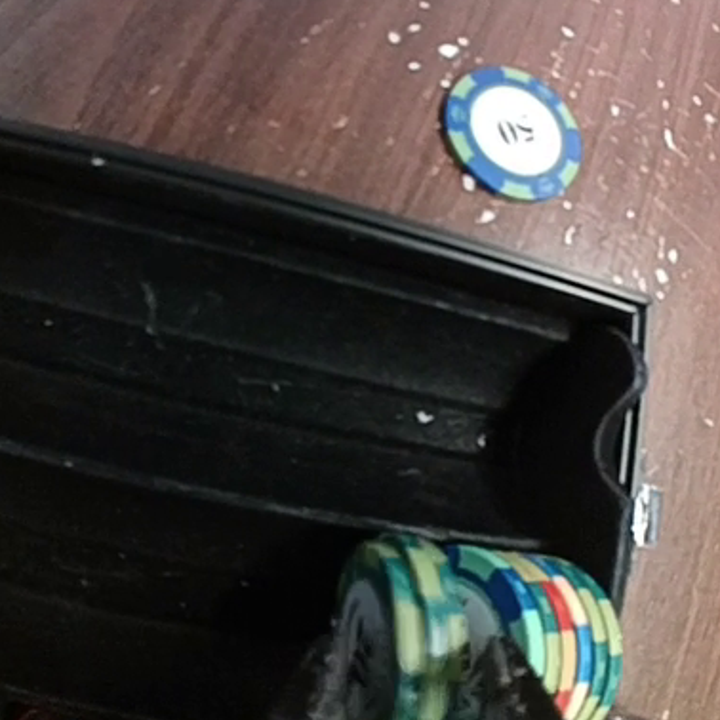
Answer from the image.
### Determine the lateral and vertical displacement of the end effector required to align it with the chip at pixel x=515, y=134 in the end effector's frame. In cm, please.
The sideways and vertical offset from the gripper's axis to the chip at pixel x=515, y=134 is 2.5cm to the right and 6.8cm up.

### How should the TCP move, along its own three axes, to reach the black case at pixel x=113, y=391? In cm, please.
The gripper should go 5.9cm to the left, 2.9cm up and 3.7cm forward.

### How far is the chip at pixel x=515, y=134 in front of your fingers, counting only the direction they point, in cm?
Estimated 10.6cm.

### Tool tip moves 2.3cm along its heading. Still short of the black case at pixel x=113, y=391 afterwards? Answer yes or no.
Yes

